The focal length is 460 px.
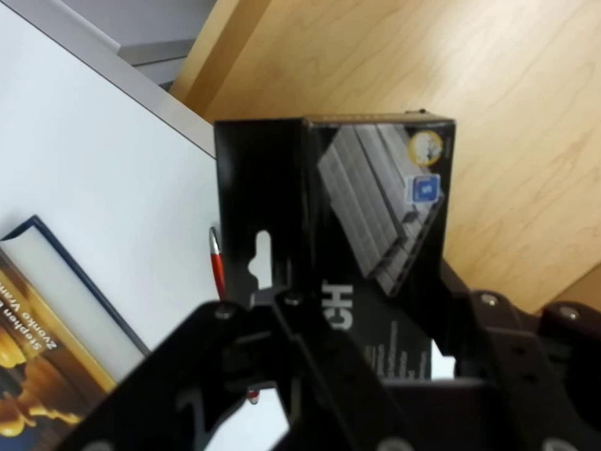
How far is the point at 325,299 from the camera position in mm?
141

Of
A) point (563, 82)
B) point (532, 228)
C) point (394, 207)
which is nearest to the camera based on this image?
point (394, 207)

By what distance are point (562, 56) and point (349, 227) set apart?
12.03 inches

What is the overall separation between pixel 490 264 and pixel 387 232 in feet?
1.08

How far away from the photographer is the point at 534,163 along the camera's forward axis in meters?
0.38

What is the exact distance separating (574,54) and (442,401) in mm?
347

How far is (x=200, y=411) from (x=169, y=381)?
0.01 metres

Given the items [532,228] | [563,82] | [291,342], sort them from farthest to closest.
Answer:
1. [532,228]
2. [563,82]
3. [291,342]

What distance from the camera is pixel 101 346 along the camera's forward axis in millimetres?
299

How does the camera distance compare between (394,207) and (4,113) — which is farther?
(4,113)

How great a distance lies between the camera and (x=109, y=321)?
12.26 inches

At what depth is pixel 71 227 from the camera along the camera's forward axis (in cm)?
29.6

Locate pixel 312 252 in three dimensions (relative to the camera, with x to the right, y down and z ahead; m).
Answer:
(0.003, 0.008, 0.137)

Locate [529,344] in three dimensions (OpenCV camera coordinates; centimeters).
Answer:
(4.9, 2.5, 10.1)

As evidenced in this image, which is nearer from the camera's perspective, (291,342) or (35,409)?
(291,342)

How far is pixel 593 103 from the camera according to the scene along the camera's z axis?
1.178 feet

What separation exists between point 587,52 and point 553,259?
17.2cm

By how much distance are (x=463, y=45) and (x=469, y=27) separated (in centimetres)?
1.3

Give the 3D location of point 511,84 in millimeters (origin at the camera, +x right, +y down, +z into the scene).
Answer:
(161, -108, 361)

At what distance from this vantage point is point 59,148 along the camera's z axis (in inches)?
10.83

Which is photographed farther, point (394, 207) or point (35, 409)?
point (35, 409)

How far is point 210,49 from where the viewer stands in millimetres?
307

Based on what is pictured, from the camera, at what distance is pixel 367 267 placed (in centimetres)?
13.9
